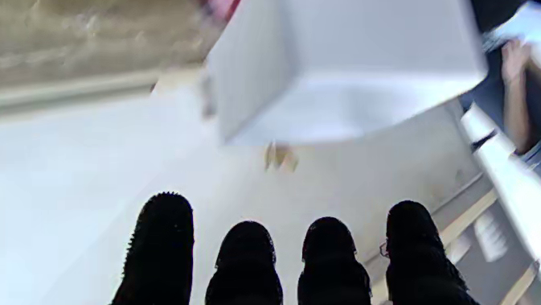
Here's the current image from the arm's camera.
> In this picture, how far from the camera is the surface at column 49, row 47?
450 mm
> In this picture, how far from the camera is the surface at column 530, row 192?
1090 mm
> In this picture, how far from the camera is the surface at column 186, row 191?
683 mm
> In this picture, how far from the camera is the surface at column 516, row 183?
1109 mm
> In this picture, how far from the camera is the surface at column 59, row 219?
595 mm
> In this picture, how far from the camera is the surface at column 59, row 158?
616 mm
